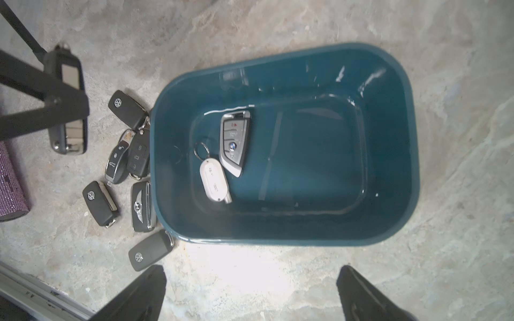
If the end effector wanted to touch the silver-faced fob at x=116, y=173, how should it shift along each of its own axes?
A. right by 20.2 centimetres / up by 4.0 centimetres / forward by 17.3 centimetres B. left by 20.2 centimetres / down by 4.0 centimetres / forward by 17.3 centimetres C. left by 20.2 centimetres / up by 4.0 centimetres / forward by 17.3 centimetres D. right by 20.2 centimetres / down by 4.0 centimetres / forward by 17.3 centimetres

B

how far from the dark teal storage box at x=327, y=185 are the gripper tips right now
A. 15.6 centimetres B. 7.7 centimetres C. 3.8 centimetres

A

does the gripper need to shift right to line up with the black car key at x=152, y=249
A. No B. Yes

A

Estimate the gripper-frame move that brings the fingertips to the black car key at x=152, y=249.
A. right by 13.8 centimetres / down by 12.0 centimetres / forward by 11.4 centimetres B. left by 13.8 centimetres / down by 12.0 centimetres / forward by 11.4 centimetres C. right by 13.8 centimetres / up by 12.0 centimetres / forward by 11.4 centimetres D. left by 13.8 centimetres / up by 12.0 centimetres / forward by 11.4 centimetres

B

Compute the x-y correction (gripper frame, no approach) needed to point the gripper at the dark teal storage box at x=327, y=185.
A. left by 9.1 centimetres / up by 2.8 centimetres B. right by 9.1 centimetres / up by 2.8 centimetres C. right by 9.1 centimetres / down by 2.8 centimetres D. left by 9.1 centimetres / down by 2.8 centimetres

C

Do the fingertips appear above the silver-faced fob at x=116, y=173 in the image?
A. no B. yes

A

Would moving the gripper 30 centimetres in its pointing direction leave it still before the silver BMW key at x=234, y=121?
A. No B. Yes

A

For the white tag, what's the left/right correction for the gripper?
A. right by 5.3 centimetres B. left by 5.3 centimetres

B

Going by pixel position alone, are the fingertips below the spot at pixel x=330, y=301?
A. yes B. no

B

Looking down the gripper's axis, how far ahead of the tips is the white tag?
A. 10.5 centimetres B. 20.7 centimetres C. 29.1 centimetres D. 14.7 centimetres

D

